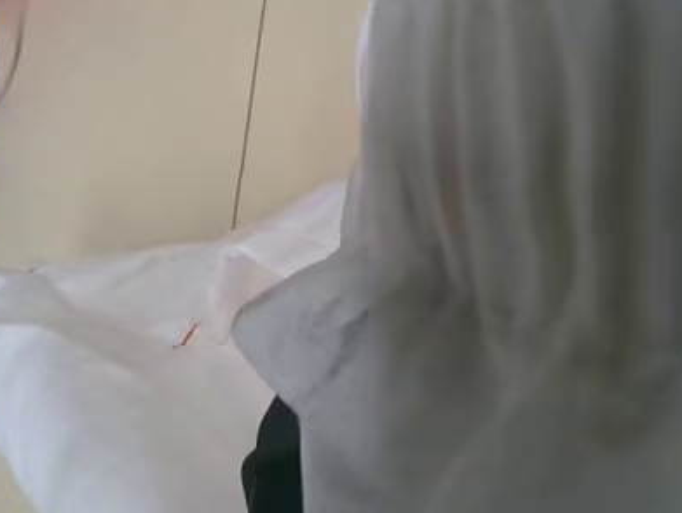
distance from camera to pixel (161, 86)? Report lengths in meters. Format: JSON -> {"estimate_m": 0.356}
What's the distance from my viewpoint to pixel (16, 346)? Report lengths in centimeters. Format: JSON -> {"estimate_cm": 22.3}
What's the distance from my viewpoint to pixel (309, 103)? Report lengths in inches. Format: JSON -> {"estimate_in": 11.4}
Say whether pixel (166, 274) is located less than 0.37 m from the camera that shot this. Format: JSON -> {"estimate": true}
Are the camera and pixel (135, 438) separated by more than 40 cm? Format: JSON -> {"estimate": false}
